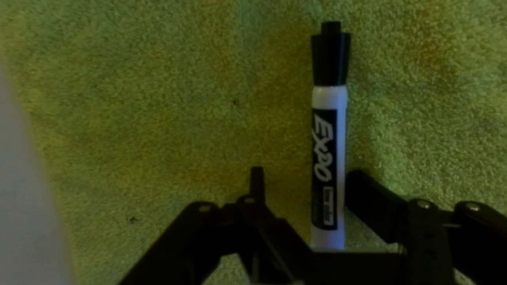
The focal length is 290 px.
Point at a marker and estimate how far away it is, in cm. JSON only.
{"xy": [331, 42], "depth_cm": 13.4}
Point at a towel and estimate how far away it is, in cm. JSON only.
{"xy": [162, 84], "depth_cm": 16.7}
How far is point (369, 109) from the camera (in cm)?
15.1
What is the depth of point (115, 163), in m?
0.189
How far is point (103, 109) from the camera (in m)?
0.179
